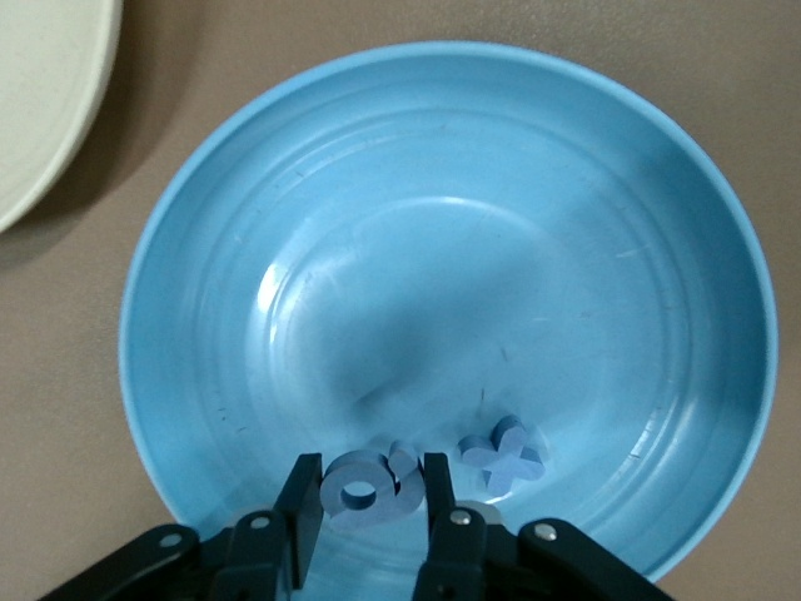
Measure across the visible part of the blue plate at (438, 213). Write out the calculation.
True size ≈ 18.9 cm
Opposite edges: (120, 344), (773, 294)
Apparent size = sqrt((773 - 120)^2 + (344 - 294)^2) = 655 px
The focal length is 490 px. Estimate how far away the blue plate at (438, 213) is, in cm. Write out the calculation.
Distance = focal length * true size / apparent size = 490 * 18.9 / 655 = 14.1 cm
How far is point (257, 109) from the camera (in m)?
0.124
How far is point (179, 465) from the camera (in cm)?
16.5
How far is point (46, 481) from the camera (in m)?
0.193
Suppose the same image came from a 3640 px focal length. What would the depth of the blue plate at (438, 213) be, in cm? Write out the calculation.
Distance = focal length * true size / apparent size = 3640 * 18.9 / 655 = 105.0 cm
